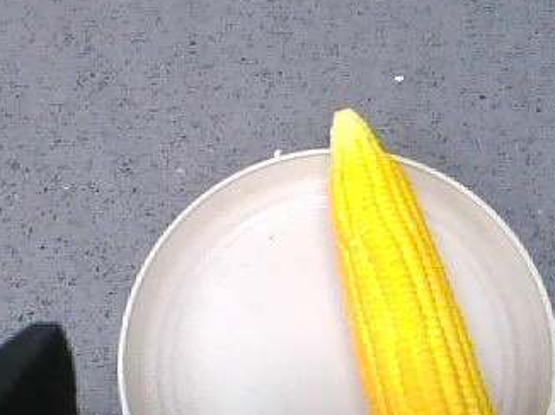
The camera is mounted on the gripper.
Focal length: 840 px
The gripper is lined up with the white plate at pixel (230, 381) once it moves 4.2 centimetres to the left and 16.6 centimetres down.
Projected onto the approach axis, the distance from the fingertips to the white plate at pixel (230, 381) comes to 22.3 centimetres.
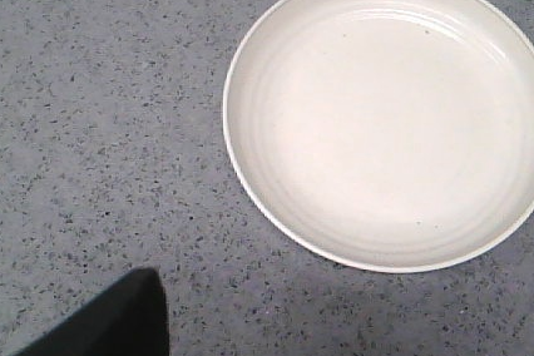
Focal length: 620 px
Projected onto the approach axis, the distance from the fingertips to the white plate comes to 25.6 centimetres.
